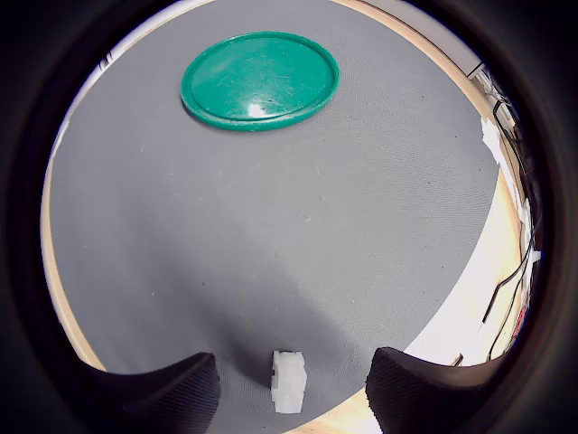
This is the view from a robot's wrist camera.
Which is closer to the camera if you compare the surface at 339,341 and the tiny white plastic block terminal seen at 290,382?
The tiny white plastic block terminal seen at 290,382
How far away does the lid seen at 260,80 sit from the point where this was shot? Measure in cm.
About 10.9 cm
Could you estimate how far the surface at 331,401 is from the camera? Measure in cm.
About 9.2 cm
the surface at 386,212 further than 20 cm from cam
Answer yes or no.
No
